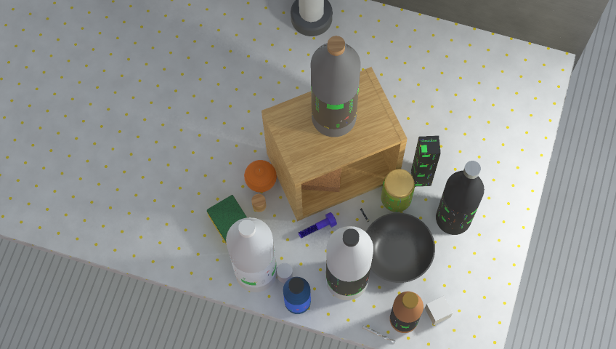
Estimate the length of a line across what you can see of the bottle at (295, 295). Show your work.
Actual size ≈ 5.3 cm
Edge pixels: (283, 295), (310, 295)
Apparent size = 310 - 283 = 27 px
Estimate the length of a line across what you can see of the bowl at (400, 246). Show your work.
Actual size ≈ 14.6 cm
Edge pixels: (397, 212), (405, 281)
Apparent size = √((405 - 397)² + (281 - 212)²) = 69 px
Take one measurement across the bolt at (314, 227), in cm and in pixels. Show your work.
Actual size ≈ 8.2 cm
Edge pixels: (299, 235), (334, 218)
Apparent size = √((334 - 299)² + (235 - 218)²) = 39 px
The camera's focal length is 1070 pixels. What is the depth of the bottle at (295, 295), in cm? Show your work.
Distance = focal length · actual size / apparent size = 1070 · 5.3 / 27 = 210.0 cm
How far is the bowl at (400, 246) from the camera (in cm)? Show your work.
Distance = focal length · actual size / apparent size = 1070 · 14.6 / 69 = 226.4 cm
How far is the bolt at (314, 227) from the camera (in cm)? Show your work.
Distance = focal length · actual size / apparent size = 1070 · 8.2 / 39 = 225.0 cm
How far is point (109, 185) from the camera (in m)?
2.304
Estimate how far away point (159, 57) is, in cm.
240.8
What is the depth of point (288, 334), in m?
2.814
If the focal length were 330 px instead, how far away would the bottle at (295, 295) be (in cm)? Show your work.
Distance = focal length · actual size / apparent size = 330 · 5.3 / 27 = 64.8 cm
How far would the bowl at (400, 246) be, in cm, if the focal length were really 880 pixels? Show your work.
Distance = focal length · actual size / apparent size = 880 · 14.6 / 69 = 186.2 cm
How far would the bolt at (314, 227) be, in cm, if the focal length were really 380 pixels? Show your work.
Distance = focal length · actual size / apparent size = 380 · 8.2 / 39 = 79.9 cm
